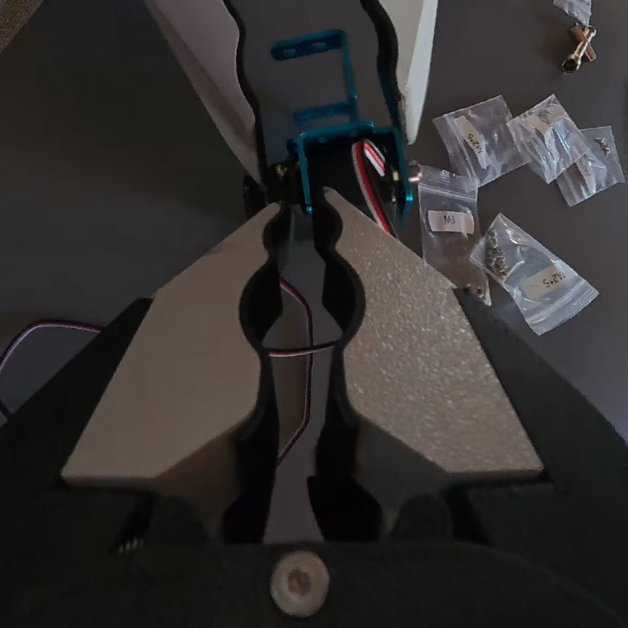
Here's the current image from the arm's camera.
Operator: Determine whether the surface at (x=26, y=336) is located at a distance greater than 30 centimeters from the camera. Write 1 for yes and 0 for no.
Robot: 0
